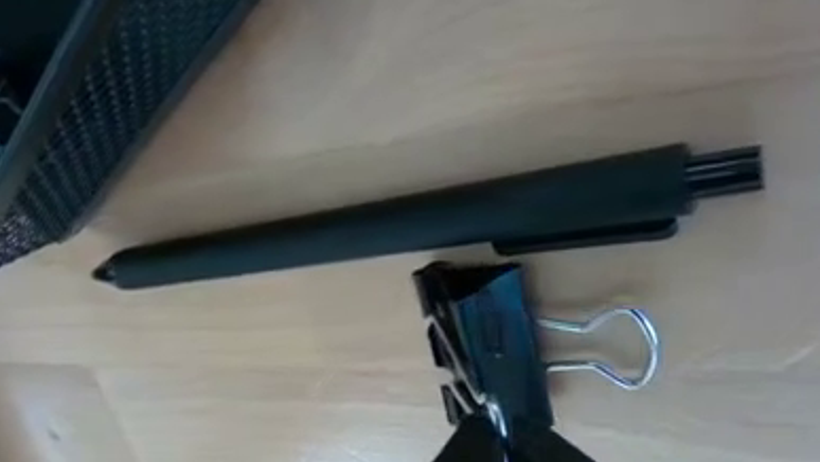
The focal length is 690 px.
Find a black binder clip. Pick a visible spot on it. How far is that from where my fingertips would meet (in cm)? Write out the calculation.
Where the fingertips would meet: pixel (480, 445), depth ≈ 11.0 cm
Black binder clip: pixel (475, 306), depth ≈ 11.8 cm
Ahead = object depth - fingertip depth = 11.8 - 11.0 = 0.8 cm
Right of the fingertips ≈ 0.0 cm
Down from the fingertips ≈ -2.2 cm
Distance = √(ahead² + right² + down²) = √(0.8² + 0.0² + (-2.2)²) = 2.3 cm
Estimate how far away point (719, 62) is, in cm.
9.5
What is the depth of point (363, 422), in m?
0.161
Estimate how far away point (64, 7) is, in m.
0.139
